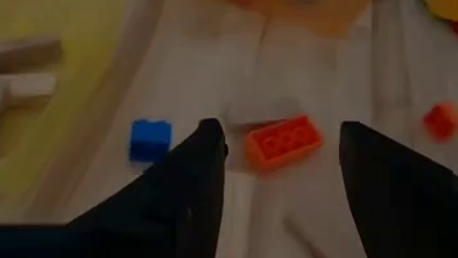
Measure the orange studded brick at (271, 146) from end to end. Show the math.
Actual size: about 7.2 cm
Edges: (245, 156), (317, 129)
Apparent size = sqrt((317 - 245)^2 + (156 - 129)^2) = 77 px
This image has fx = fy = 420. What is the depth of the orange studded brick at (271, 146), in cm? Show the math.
Depth = focal length * actual size / apparent size = 420 * 7.2 / 77 = 39.3 cm
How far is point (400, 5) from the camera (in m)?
0.601
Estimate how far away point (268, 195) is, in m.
0.360
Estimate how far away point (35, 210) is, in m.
0.308
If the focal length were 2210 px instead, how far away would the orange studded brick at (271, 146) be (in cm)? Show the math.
Depth = focal length * actual size / apparent size = 2210 * 7.2 / 77 = 206.6 cm
